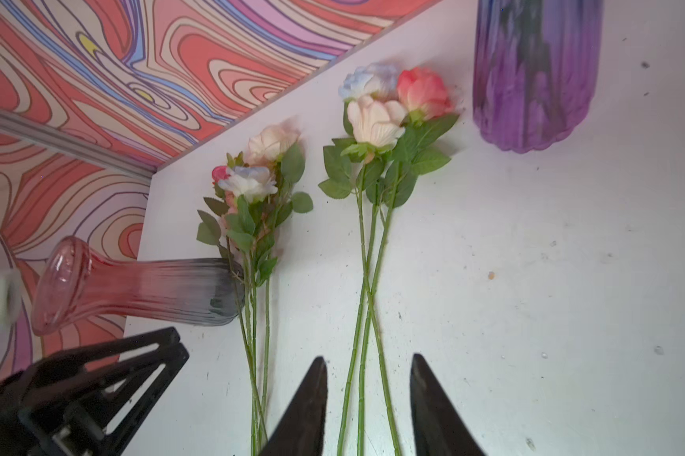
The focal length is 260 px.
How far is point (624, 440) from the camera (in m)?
0.204
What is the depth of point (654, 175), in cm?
23.2
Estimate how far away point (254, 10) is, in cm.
43.0
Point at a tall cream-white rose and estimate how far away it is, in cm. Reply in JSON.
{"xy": [375, 118], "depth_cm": 32.9}
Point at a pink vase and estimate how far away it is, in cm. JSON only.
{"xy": [174, 291], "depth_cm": 35.4}
